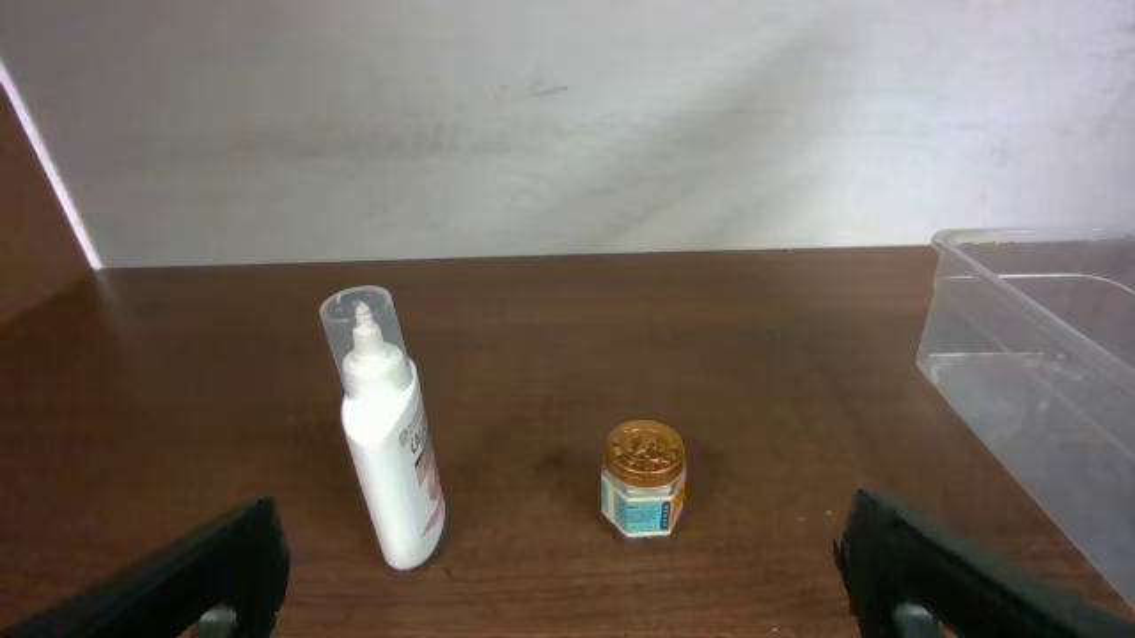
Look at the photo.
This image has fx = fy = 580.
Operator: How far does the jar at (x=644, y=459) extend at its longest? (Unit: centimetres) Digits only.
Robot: 5.9
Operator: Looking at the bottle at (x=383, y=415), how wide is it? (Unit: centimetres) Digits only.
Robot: 3.3
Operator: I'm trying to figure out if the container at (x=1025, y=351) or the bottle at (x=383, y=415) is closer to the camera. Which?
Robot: bottle
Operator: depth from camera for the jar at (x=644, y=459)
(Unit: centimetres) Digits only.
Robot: 28.3
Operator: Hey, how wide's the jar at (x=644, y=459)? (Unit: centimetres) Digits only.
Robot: 4.1
